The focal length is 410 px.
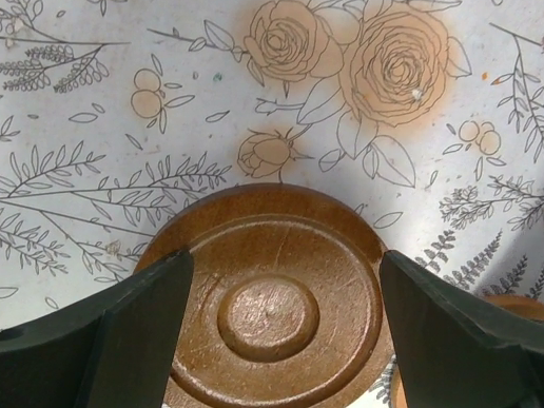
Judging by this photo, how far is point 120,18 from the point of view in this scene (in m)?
0.135

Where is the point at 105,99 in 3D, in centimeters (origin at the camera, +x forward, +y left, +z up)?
(14.2, 5.6, 3.5)

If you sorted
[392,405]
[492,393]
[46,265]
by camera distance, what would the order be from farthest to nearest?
1. [392,405]
2. [46,265]
3. [492,393]

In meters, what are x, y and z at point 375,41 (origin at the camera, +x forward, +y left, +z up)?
(0.141, -0.036, 0.057)

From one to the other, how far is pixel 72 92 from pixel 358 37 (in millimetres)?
99

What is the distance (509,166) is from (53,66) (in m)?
0.171

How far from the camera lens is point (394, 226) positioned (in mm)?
163

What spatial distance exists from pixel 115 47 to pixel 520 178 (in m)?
0.159

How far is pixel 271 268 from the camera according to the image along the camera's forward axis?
0.500 ft

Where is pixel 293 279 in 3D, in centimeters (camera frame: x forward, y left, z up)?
(15.4, -0.8, -2.9)

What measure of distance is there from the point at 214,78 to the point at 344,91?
46 mm

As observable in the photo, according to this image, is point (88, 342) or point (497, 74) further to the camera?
point (497, 74)

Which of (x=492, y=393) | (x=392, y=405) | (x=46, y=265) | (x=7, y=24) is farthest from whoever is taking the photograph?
(x=392, y=405)

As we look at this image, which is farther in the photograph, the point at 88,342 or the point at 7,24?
the point at 7,24

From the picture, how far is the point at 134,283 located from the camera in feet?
0.360

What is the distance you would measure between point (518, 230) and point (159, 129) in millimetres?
150

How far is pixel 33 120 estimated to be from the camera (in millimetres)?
142

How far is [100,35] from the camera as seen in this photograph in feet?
0.446

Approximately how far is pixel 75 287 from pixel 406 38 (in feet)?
0.506

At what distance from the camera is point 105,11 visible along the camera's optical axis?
0.439 ft

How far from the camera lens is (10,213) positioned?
15.2cm

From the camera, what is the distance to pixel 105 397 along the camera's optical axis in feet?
0.273
